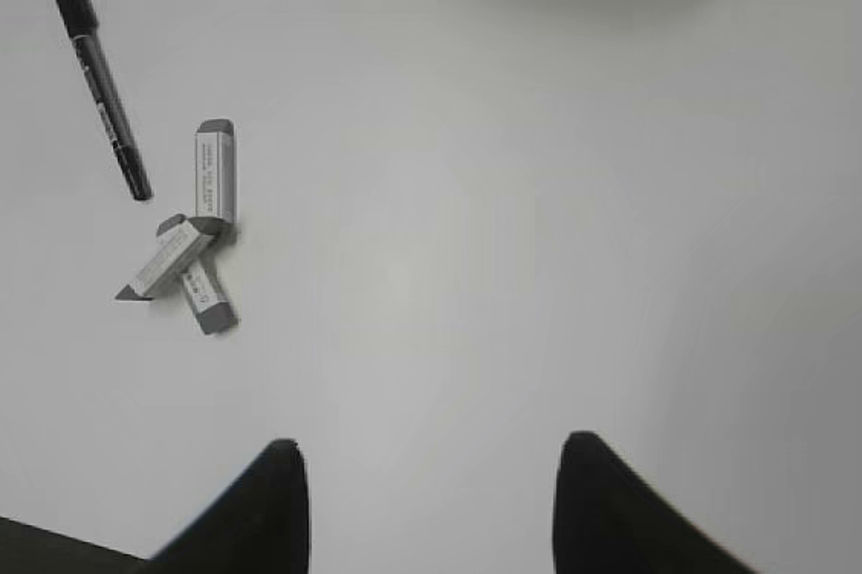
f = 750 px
(1) Determine if the end effector, advanced 50cm along its pointing direction, would still be short of the black pen. (yes/no)
Solution: No
(2) How far in front of the end effector tip, along its axis, is the eraser @ (184, 237)?
Solution: 25.1cm
(3) What left-right and up-down translation of the end effector aligns it with the black pen, leaving depth alone?
Solution: 15.0cm left, 0.0cm up
(4) In this picture, the eraser @ (184, 237) is left of the gripper or right?
Solution: Left
